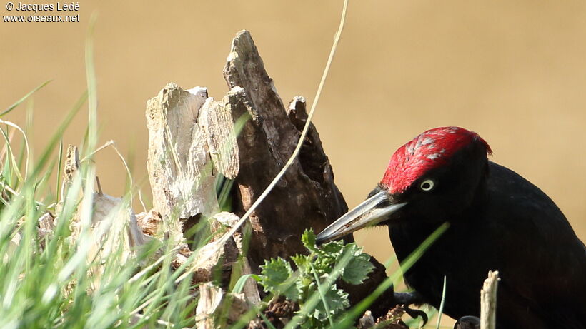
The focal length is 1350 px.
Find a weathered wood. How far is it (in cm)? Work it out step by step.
Position in the image: (272, 154)
Edge pixels: (241, 31), (301, 250)
Span in pixels = sqrt((301 - 241)^2 + (250 - 31)^2) = 227 px
True span: about 15.0 cm
Depth = focal length * true span / span in pixels = 1350 * 15.0 / 227 = 89.2 cm
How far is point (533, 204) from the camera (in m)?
1.005
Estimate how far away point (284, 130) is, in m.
0.907
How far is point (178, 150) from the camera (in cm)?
87.1
